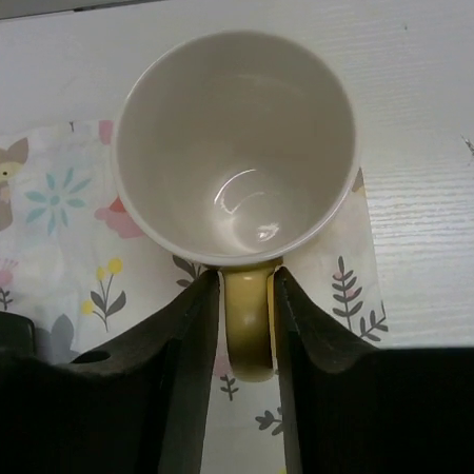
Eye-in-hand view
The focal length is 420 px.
Which would a lidar pulse from the camera bounce back from later: the mug or the handle?
the mug
Suppose a radar at the camera lens pinged once. Would the echo off the mug arrive before the echo off the handle?
no
